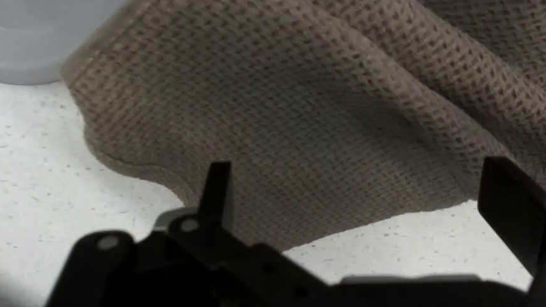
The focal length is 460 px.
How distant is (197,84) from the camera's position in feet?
0.60

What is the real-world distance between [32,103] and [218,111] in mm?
110

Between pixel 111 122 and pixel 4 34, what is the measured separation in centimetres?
7.0

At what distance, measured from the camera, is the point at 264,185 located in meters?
0.22

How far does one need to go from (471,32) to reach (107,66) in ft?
0.47

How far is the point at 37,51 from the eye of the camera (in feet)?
0.67

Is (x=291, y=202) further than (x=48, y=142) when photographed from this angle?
No

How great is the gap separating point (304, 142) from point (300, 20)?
0.07 meters

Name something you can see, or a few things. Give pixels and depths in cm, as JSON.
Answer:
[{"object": "folded brown waffle-weave cloth", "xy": [266, 93], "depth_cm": 18.6}]

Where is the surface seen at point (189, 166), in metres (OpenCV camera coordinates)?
(-0.041, 0.006, 0.227)

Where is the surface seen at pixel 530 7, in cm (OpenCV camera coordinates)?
(9.2, -5.3, 16.3)

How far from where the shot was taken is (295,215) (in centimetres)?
24.3

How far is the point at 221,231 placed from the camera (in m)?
0.11

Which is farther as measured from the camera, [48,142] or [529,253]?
[48,142]

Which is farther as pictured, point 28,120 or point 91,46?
point 28,120

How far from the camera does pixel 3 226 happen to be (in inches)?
12.15

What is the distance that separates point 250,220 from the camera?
246 mm

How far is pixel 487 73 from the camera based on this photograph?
0.18 m
